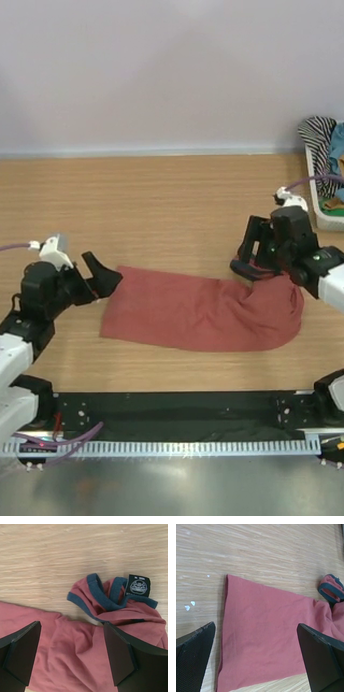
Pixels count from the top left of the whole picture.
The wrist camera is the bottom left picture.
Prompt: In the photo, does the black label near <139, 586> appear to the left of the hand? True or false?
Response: False

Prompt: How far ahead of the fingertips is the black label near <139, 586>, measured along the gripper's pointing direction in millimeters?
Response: In the pointing direction, the distance still to close between the jaws and the black label near <139, 586> is 86 mm.

